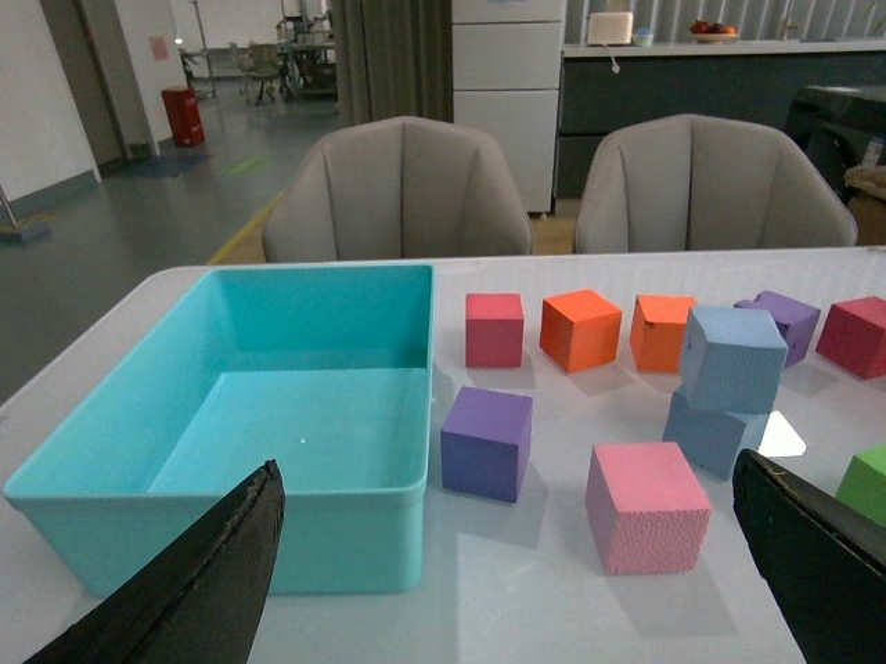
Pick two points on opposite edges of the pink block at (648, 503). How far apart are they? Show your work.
Physical size ≈ 8.5 cm
Edge pixels: (648, 443), (648, 573)
Size in the image = 573 - 443 = 130 px
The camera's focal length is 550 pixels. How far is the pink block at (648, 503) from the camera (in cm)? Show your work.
Distance = focal length * physical size / size in the image = 550 * 8.5 / 130 = 36.0 cm
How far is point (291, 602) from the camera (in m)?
0.352
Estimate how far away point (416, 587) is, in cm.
36.1
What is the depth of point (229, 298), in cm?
58.3
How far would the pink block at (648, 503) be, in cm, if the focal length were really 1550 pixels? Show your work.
Distance = focal length * physical size / size in the image = 1550 * 8.5 / 130 = 101.3 cm
